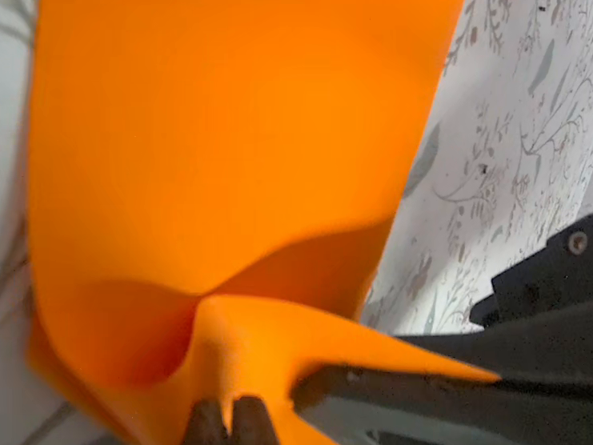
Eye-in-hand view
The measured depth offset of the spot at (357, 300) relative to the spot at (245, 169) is six centimetres.
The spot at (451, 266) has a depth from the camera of twenty-three centimetres.
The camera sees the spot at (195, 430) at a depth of nine centimetres.
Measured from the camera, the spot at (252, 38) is seven centimetres away.
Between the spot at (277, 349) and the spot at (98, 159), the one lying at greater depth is the spot at (277, 349).
